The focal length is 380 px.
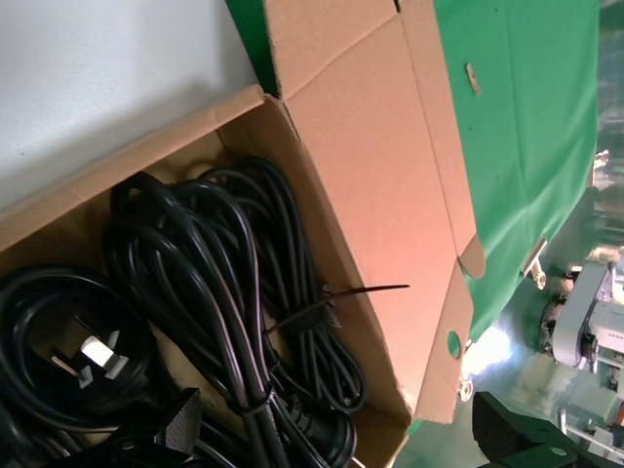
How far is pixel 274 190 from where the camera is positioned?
183mm

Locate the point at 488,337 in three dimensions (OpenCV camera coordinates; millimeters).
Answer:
(1080, 627, 2347)

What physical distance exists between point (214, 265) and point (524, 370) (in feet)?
10.592

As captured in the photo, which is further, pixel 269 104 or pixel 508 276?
pixel 508 276

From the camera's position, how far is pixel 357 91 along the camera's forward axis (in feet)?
0.729

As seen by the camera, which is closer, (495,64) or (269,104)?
(269,104)

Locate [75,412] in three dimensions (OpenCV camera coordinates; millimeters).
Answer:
(-88, 65, 140)

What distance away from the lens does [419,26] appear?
11.49 inches

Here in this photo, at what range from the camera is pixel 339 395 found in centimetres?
24.5

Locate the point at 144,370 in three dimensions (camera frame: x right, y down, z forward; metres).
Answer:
(-0.068, 0.054, 0.153)

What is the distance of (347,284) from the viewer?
211 mm

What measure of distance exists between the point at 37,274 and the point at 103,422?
2.44 inches

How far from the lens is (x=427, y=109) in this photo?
314mm

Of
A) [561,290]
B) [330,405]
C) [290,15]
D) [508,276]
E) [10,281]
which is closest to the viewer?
[10,281]

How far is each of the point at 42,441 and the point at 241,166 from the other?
13.3 centimetres

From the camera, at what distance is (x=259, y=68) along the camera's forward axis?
0.205 m

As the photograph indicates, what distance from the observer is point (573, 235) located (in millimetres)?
3236

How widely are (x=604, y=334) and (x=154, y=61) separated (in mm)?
3183

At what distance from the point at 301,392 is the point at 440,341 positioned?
0.141m

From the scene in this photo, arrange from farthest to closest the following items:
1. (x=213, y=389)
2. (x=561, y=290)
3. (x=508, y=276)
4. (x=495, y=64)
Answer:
(x=561, y=290), (x=508, y=276), (x=495, y=64), (x=213, y=389)

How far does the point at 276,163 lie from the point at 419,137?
164 mm

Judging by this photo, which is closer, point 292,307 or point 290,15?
point 290,15

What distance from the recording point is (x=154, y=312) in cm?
15.7
